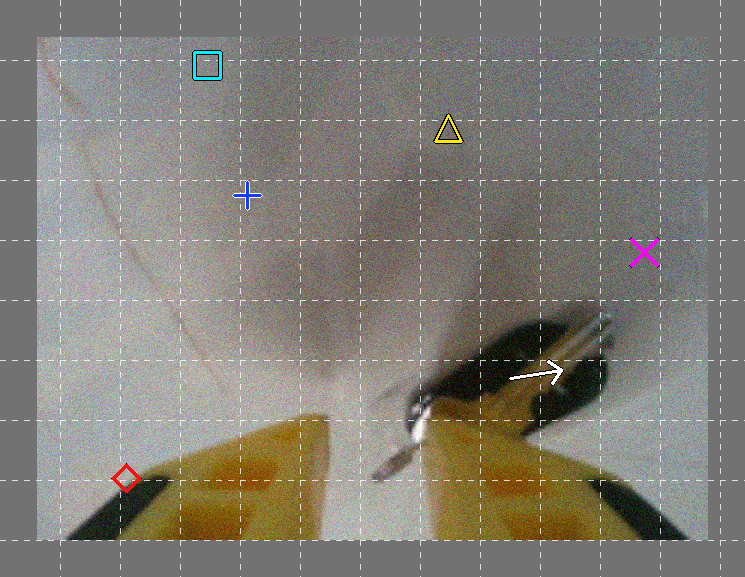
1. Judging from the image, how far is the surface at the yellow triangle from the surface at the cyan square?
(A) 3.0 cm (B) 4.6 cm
B
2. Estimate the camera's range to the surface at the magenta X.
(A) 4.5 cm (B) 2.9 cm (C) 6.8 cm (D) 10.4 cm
C
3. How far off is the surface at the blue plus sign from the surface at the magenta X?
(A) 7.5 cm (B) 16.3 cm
A
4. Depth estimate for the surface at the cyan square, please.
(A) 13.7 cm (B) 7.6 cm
B
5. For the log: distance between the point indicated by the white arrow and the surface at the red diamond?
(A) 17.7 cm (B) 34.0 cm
A
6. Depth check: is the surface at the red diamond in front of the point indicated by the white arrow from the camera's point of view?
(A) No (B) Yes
A
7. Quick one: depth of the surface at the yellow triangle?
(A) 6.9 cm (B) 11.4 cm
A
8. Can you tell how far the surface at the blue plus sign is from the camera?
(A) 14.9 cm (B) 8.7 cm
B
